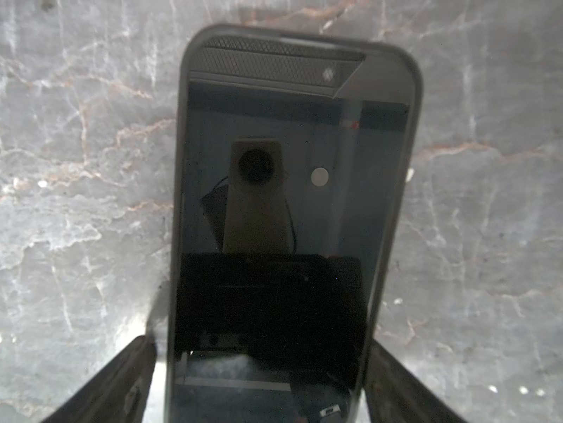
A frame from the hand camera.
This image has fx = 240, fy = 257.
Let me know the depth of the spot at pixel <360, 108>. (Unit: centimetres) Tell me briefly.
Estimated at 8.4 cm.
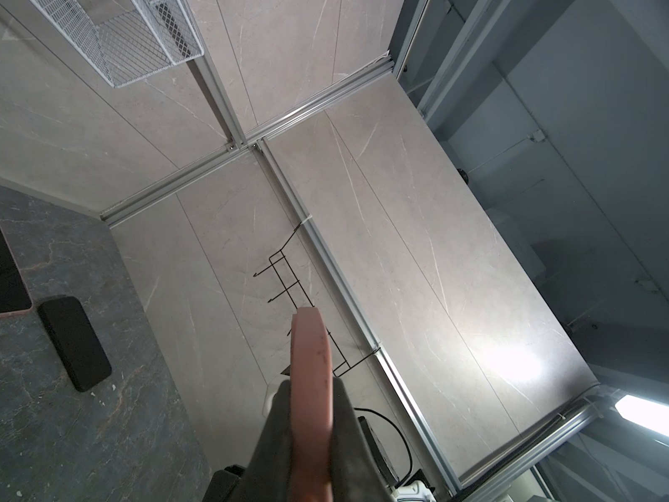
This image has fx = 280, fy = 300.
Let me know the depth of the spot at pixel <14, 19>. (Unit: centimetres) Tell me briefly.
Estimated at 31.1 cm.
